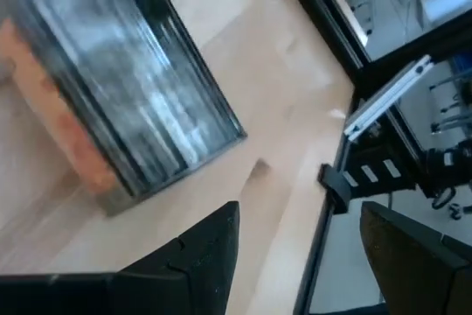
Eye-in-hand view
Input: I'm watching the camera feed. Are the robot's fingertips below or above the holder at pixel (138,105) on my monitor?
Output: below
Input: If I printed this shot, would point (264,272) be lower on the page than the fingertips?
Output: yes
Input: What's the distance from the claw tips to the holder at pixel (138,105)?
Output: 7.2 cm
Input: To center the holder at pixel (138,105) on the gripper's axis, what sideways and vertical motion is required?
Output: left 6.0 cm, up 3.9 cm
